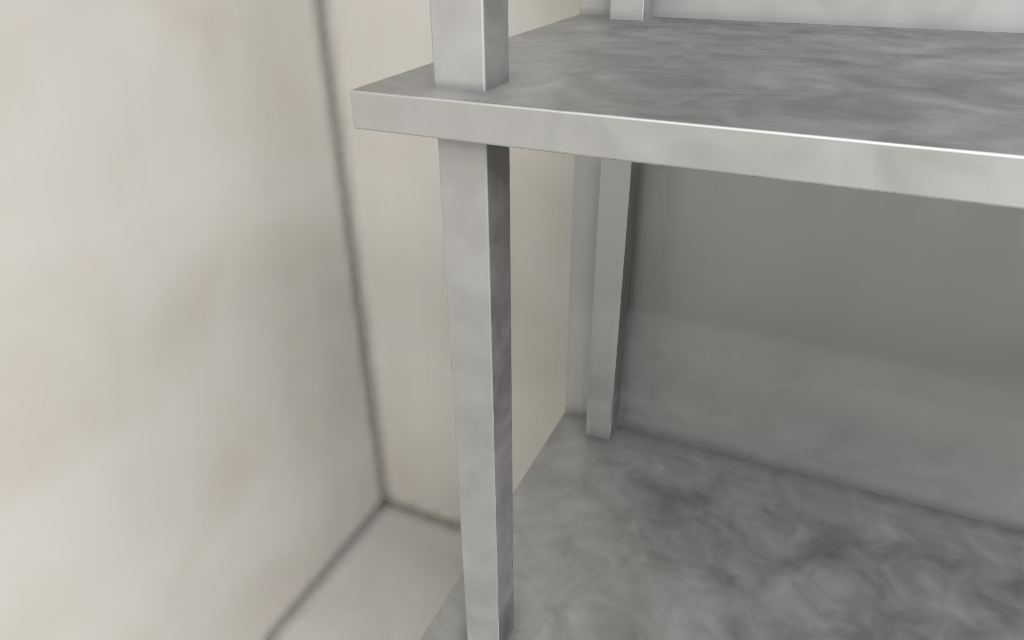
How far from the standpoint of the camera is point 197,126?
49.86 inches

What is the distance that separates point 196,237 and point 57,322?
0.959ft

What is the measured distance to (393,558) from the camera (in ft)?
6.523

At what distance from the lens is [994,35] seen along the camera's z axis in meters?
0.680

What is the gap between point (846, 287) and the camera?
87.5cm

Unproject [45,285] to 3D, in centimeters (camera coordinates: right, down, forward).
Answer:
(-70.5, -5.2, 107.0)

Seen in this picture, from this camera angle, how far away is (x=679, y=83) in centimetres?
49.6

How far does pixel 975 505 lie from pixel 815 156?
0.786m

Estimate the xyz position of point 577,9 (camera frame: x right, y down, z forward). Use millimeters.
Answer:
(118, -560, 1275)

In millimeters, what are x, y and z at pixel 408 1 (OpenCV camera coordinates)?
(-205, -632, 1403)

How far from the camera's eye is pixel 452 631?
2.627ft

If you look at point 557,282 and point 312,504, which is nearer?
point 557,282

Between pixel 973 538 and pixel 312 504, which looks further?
pixel 312 504

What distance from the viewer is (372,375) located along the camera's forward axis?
76.63 inches

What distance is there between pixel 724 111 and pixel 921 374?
0.631 meters

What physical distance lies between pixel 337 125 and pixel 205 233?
0.434m

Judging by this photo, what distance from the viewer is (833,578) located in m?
0.861

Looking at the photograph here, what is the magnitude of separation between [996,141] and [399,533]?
6.355 ft

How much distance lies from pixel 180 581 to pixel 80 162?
2.832ft

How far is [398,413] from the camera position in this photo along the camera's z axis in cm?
197.3

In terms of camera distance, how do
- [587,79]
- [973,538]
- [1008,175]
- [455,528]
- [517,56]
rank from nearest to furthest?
[1008,175] < [587,79] < [517,56] < [973,538] < [455,528]

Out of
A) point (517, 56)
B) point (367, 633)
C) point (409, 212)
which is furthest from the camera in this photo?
point (367, 633)

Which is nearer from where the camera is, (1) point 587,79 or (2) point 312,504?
(1) point 587,79
